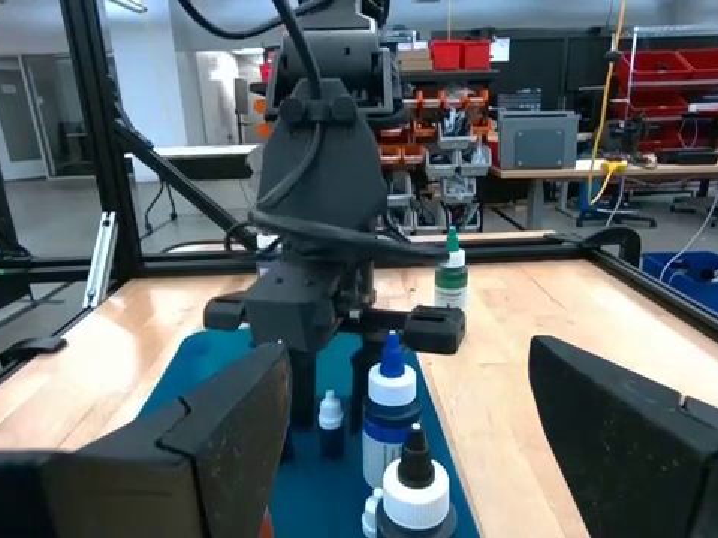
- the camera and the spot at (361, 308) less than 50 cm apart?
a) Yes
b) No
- a) Yes
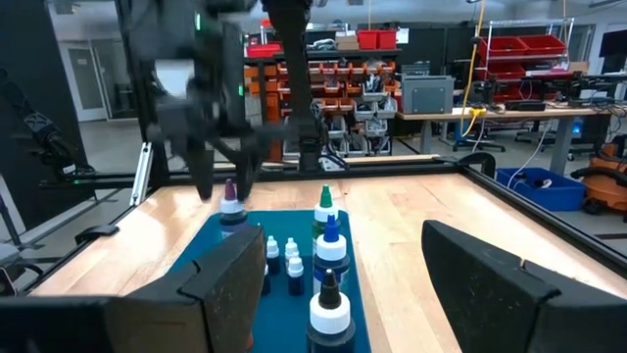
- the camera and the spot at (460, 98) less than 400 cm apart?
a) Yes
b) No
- a) Yes
